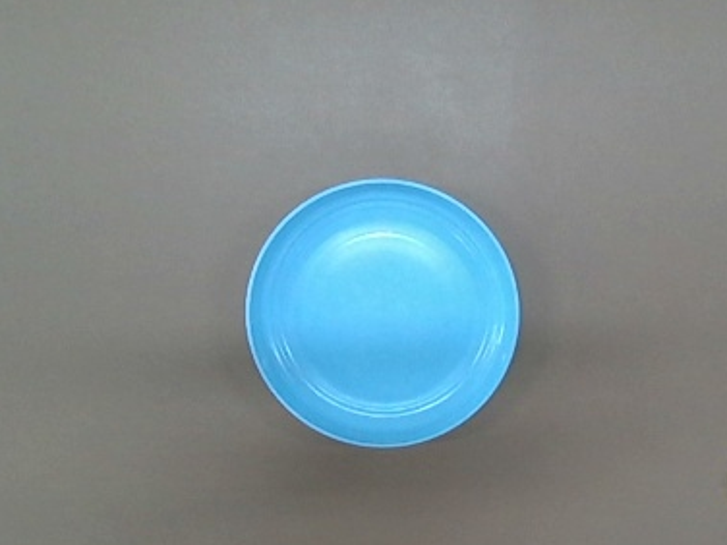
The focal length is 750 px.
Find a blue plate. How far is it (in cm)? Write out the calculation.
Pixel: (381, 298)
Edges: (246, 313), (519, 313)
Size in the image = 519 - 246 = 273 px
Actual size: about 19.8 cm
Depth = focal length * actual size / size in the image = 750 * 19.8 / 273 = 54.4 cm
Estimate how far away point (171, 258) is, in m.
0.555
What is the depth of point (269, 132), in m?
0.543
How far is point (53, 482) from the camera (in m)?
0.580
